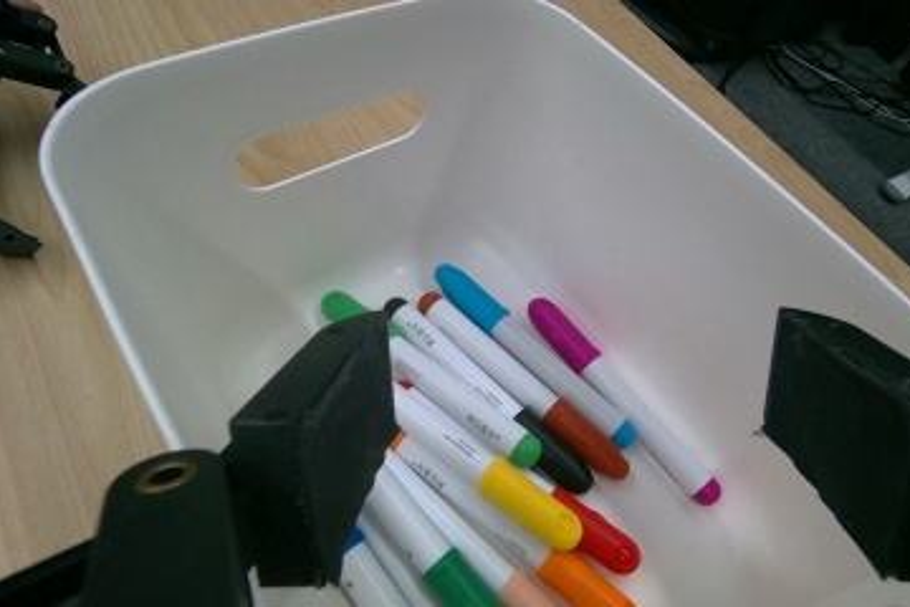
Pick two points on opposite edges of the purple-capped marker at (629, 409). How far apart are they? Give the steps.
Actual span ≈ 13.6 cm
Opposite edges: (531, 302), (714, 501)
Apparent span = sqrt((714 - 531)^2 + (501 - 302)^2) = 270 px
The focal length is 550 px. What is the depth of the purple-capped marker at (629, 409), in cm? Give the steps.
Distance from the camera = focal length * actual span / apparent span = 550 * 13.6 / 270 = 27.7 cm
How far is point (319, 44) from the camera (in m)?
0.186
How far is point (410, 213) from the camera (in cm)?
28.9
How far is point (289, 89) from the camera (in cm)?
19.1
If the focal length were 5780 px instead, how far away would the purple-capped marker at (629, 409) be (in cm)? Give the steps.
Distance from the camera = focal length * actual span / apparent span = 5780 * 13.6 / 270 = 291.1 cm
